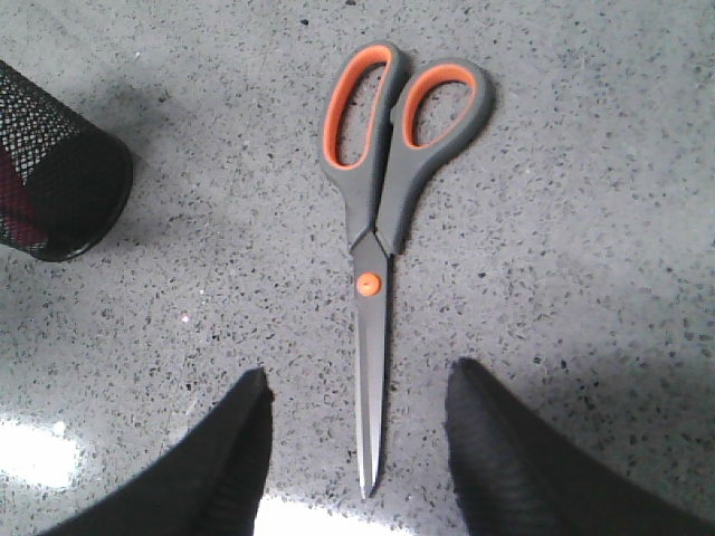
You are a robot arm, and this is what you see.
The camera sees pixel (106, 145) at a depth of 299 millimeters.
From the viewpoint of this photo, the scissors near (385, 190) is 238 millimeters away.
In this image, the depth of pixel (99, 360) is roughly 273 millimeters.
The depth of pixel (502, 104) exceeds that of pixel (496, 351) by 36 millimeters.
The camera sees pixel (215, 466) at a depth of 77 millimeters.
